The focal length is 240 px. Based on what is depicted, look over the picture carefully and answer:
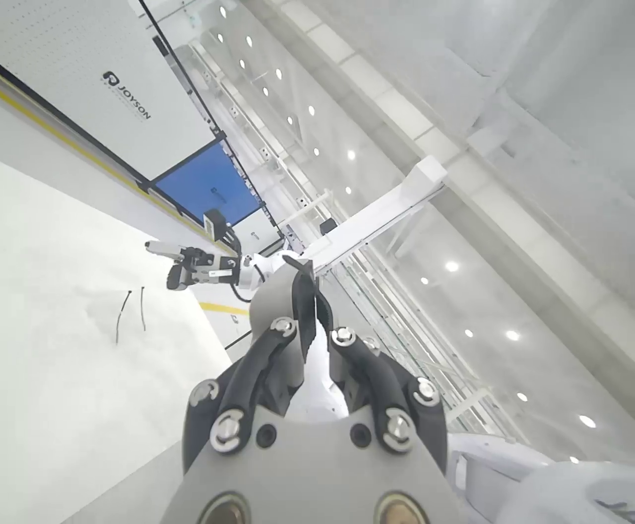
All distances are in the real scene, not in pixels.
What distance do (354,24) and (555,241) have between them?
4054 mm

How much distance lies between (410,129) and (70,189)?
372.5 centimetres

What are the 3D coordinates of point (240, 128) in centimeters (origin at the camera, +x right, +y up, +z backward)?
(-184.9, 372.1, -557.8)

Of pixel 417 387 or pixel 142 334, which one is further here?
pixel 142 334

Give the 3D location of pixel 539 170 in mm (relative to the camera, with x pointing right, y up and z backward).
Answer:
(2465, 1163, -2388)

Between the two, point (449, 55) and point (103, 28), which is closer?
point (103, 28)

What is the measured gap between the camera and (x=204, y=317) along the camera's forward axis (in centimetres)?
69.3

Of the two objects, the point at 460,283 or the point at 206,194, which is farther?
the point at 460,283

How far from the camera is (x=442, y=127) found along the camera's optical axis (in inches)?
116.87

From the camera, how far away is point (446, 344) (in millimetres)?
4868

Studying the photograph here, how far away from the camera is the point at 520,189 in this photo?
262.6 cm

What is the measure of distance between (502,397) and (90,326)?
6.107 m

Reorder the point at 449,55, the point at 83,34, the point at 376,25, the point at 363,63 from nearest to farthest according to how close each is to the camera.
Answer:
the point at 83,34, the point at 449,55, the point at 376,25, the point at 363,63

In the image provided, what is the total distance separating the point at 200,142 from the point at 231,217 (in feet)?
3.866

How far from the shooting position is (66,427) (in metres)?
0.256

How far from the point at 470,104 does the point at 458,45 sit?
23.97 inches

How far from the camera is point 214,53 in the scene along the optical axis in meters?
5.384

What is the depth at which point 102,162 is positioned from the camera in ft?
5.999

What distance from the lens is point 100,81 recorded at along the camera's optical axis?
1458mm

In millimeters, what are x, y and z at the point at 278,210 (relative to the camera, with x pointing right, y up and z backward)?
(-854, 1578, -5319)

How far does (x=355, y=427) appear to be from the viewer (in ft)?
0.209

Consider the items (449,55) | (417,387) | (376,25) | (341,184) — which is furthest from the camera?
(341,184)

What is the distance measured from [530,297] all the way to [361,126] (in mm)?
3900
